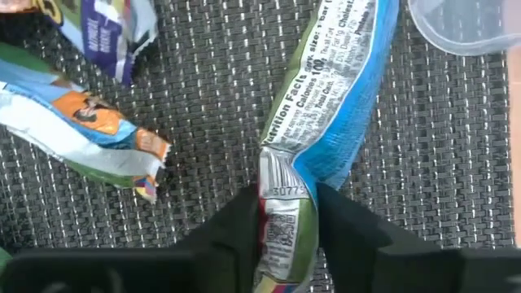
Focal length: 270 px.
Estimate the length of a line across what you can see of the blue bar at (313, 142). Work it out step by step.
True span ≈ 3.8 cm
Edges: (265, 126), (355, 156)
Apparent span = √((355 − 265)² + (156 − 126)²) = 95 px
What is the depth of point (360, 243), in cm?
6.6
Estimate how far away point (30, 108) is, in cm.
9.4
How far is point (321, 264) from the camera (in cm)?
12.0
